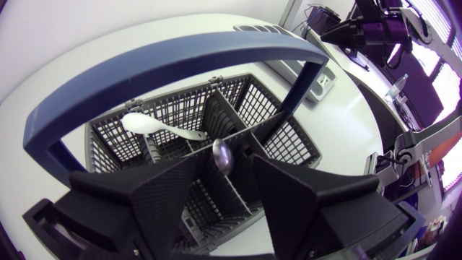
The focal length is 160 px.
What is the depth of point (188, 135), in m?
0.211
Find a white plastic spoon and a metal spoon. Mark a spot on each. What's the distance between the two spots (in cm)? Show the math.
White plastic spoon: pixel (155, 128), depth ≈ 16.0 cm
Metal spoon: pixel (221, 154), depth ≈ 13.1 cm
Difference in the image plane ≈ 7.3 cm
Depth difference = 16.0 - 13.1 = 2.9 cm
Total distance = √(difference in the image plane² + depth difference²) = √(7.3² + 2.9²) = 7.9 cm
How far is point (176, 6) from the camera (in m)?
0.560
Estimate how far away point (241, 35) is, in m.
0.066
